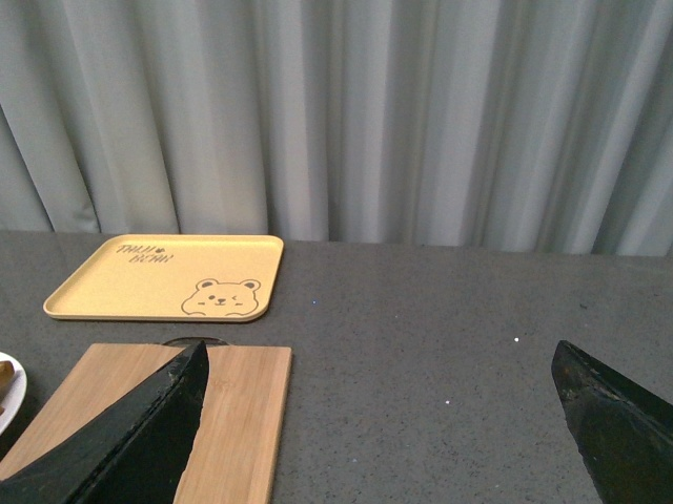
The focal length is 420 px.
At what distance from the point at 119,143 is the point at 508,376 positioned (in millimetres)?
642

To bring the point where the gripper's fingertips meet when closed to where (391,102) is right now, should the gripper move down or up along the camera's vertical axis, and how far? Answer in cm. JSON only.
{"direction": "up", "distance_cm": 25.4}

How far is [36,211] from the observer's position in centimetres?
74.6

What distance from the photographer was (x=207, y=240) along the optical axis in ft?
2.421

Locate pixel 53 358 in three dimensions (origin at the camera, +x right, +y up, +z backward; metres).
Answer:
(-0.338, -0.121, -0.494)

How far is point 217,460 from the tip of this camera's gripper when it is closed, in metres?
0.317

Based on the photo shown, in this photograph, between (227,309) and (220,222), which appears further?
(220,222)

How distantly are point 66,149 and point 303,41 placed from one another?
0.434 m

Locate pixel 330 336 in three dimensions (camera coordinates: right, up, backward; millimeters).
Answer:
(-8, -100, -526)

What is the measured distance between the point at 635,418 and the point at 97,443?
0.093 m

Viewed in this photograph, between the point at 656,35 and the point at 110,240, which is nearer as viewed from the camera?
the point at 656,35

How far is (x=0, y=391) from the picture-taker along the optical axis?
16.63 inches

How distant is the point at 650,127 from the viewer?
2.067ft

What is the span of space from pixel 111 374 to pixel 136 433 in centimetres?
45.2

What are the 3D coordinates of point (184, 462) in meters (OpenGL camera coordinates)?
(-0.032, -0.044, -0.089)

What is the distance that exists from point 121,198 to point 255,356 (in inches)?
16.20

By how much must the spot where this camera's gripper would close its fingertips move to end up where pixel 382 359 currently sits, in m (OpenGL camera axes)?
(0.045, -0.098, -0.390)

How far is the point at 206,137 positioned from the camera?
0.648 metres

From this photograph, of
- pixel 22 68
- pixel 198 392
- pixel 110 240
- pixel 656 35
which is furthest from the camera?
pixel 110 240

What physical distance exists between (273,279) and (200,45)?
343 millimetres

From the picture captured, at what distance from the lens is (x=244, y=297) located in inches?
23.39

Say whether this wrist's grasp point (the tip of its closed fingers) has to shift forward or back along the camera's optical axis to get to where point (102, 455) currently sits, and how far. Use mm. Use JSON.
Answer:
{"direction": "back", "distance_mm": 36}

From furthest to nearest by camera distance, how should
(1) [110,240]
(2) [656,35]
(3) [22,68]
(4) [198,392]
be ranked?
(1) [110,240] > (3) [22,68] > (2) [656,35] > (4) [198,392]

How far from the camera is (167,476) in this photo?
0.081m

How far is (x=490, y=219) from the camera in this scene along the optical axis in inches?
29.08

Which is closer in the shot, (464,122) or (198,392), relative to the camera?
(198,392)

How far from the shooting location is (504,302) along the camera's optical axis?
59.1cm
